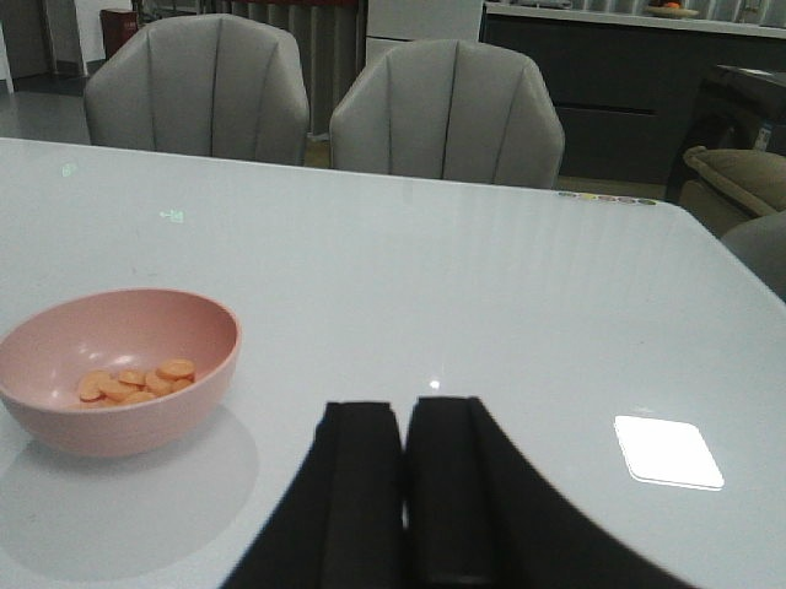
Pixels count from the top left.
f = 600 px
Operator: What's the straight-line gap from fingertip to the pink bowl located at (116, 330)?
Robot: My estimate: 345 mm.
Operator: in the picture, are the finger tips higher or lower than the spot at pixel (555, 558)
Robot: The finger tips are higher in the picture.
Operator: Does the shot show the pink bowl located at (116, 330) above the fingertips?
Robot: Yes.
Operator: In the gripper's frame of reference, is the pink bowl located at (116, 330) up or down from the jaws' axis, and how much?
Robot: Shift 103 mm down.
